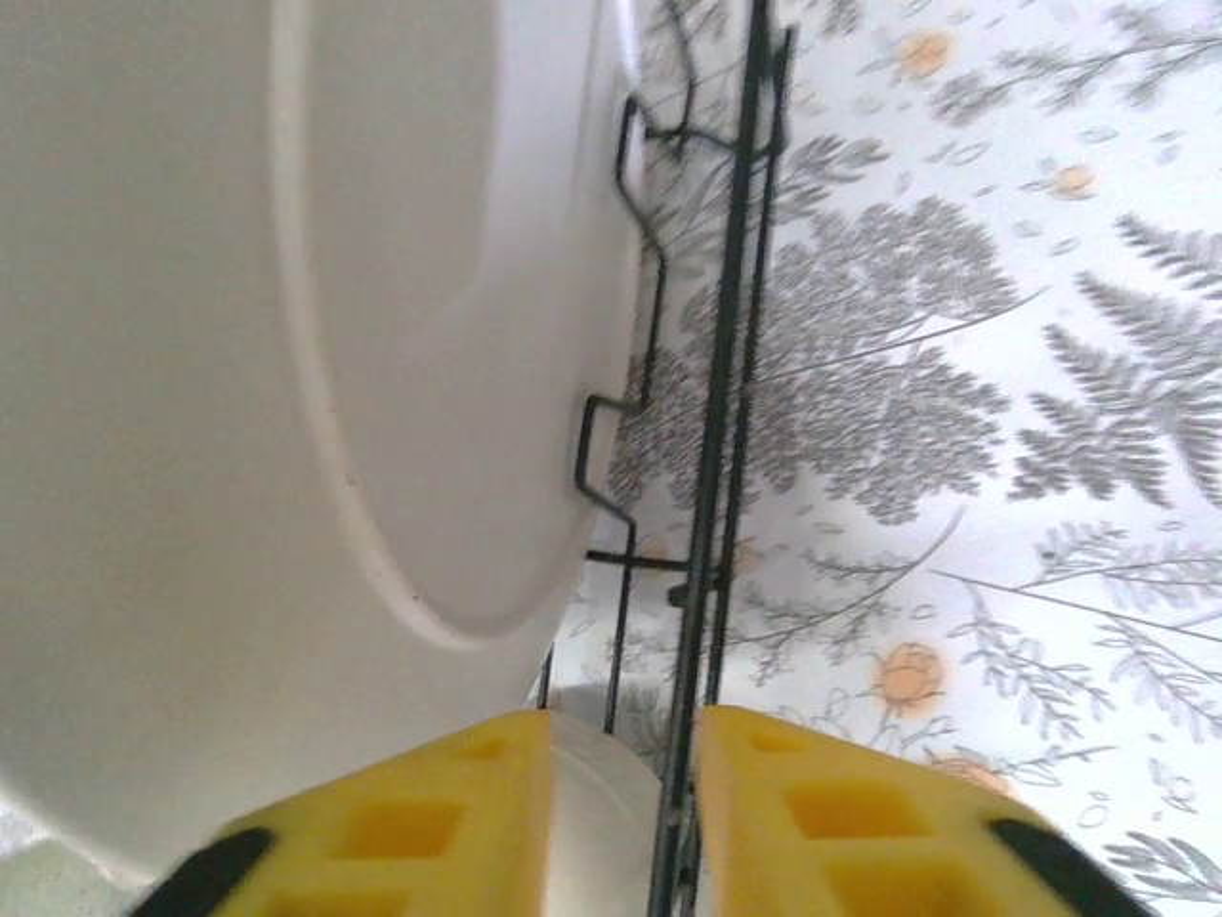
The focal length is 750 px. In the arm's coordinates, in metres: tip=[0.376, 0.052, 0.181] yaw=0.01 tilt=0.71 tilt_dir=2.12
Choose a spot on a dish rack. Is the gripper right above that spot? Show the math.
Dish rack: at (753, 148)
Spot straight below the gripper: (828, 633)
Offset right in the picture ≈ 0.009 m, ignoring height (the point only appears left of the landing spot because of the viewpoint)
Offset up in the picture ≈ 0.105 m
Picture right, in the arm's axes = (cos(yaw), sin(yaw)) = (cos(0.01), sin(0.01)) = (1.000, 0.010)
Picture up, in the arm's axes = (-sin(yaw), cos(yaw)) = (-0.010, 1.000)
Move = offset right × picture right + offset up × picture up = 0.009 × (1.000, 0.010) + 0.105 × (-0.010, 1.000) = (0.008, 0.105) m
Goal = tip + move = (0.376, 0.052) + (0.008, 0.105) = (0.384, 0.157) m
Length of the move = √(0.008² + 0.105²) = 0.105 m
Lined up (within 0.02 m)? 0.105 ≥ 0.02, so no
